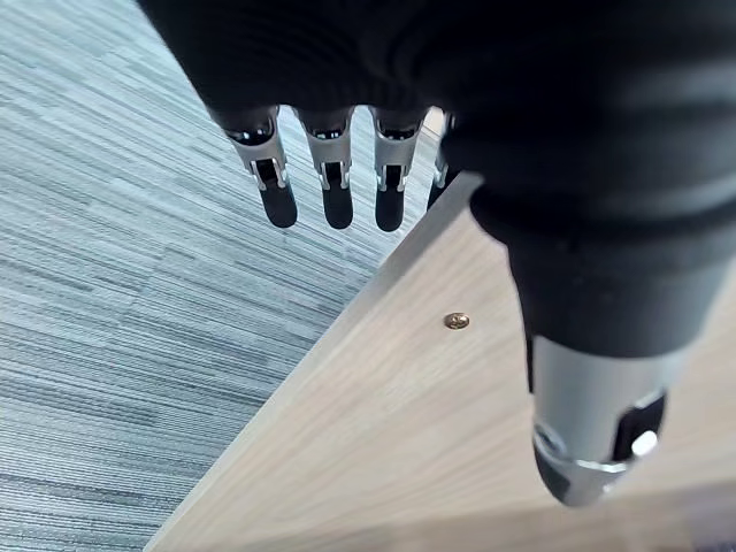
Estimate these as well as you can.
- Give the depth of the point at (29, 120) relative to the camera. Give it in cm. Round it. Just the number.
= 82
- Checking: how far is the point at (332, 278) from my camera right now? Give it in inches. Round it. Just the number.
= 42
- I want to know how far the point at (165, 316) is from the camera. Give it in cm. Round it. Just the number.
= 72
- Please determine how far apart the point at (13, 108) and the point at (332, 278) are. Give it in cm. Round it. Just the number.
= 88
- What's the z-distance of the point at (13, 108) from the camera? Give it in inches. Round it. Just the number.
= 32
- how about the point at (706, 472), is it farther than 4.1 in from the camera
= Yes
